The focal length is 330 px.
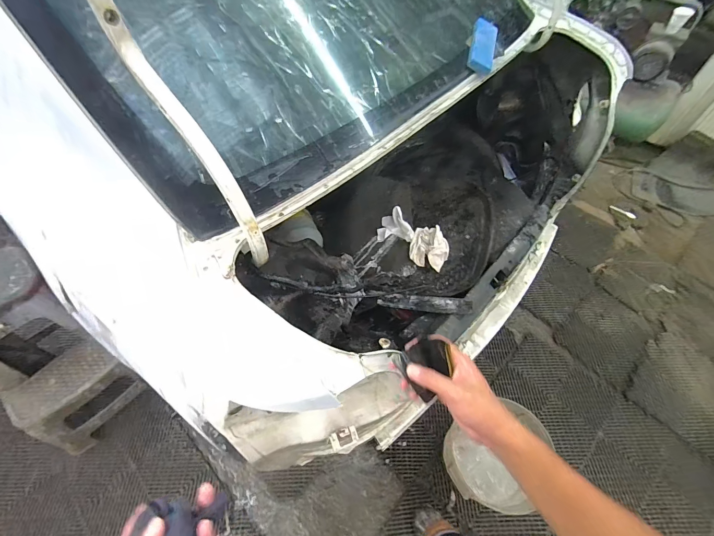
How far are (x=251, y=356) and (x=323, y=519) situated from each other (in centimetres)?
98.3

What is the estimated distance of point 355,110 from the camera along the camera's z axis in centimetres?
60.7

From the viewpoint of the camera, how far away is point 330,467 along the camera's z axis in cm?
122.6

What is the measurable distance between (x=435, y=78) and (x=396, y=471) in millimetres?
1234

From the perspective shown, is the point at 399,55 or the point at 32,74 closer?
the point at 32,74

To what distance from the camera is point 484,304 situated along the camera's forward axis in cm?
87.3

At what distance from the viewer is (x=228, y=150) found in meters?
0.537

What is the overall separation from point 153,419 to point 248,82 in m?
1.278

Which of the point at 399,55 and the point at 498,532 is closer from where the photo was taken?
the point at 399,55

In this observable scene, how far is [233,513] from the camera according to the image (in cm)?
115.1

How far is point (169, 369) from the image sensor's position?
0.556 metres

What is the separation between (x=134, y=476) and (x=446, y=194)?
1.485 m

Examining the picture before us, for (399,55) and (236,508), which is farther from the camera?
(236,508)

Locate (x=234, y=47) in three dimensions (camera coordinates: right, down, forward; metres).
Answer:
(-0.209, -0.375, 0.566)

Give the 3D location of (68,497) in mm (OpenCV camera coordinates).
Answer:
(-1009, 800, 1160)

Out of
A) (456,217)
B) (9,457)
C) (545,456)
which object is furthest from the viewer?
(9,457)

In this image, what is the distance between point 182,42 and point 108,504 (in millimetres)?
1458

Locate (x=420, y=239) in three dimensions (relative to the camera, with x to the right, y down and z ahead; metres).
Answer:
(0.203, -0.091, 1.063)

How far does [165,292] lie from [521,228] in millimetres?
915

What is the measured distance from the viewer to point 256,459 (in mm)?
599

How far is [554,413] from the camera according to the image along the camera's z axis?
4.249ft

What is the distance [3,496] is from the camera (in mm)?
1149

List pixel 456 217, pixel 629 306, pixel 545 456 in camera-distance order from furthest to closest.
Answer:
pixel 629 306 > pixel 456 217 > pixel 545 456
